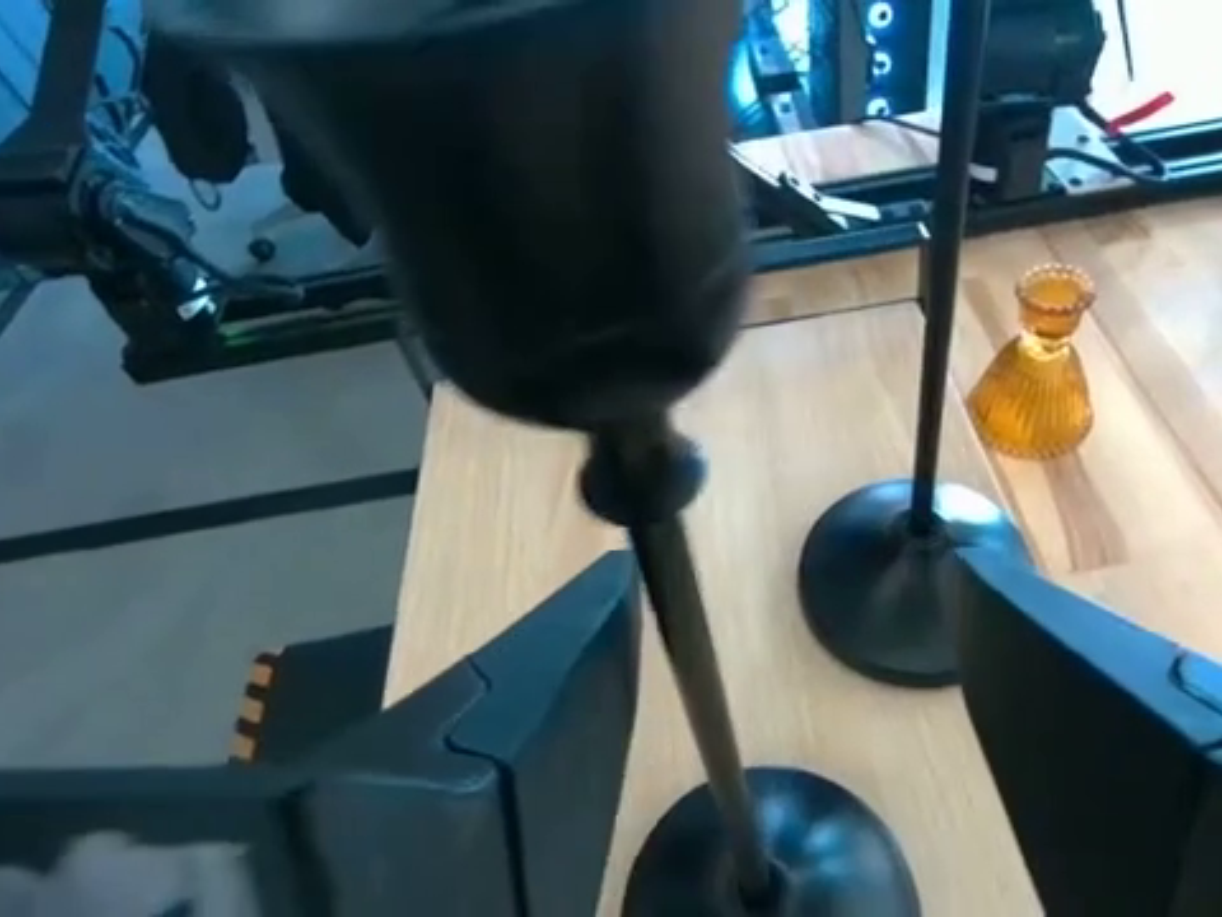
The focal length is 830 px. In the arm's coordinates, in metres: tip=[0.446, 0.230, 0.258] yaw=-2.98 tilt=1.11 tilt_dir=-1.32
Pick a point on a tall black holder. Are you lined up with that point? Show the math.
Tall black holder: at (882, 538)
Spot straight below the gripper: (860, 851)
Offset right in the image ≈ 0.015 m
Offset up in the image ≈ 0.081 m
Image right, in the arm's axes = (cos(yaw), sin(yaw)) = (cos(-2.98), sin(-2.98)) = (-0.987, -0.161)
Image up, in the arm's axes = (-sin(yaw), cos(yaw)) = (0.161, -0.987)
Move = offset right × image right + offset up × image up = 0.015 × (-0.987, -0.161) + 0.081 × (0.161, -0.987) = (-0.002, -0.082) m
New position = tip + move = (0.446, 0.230) + (-0.002, -0.082) = (0.444, 0.148) m
Length of the move = √((-0.002)² + (-0.082)²) = 0.082 m
Lined up (within 0.02 m)? 0.082 ≥ 0.02, so no
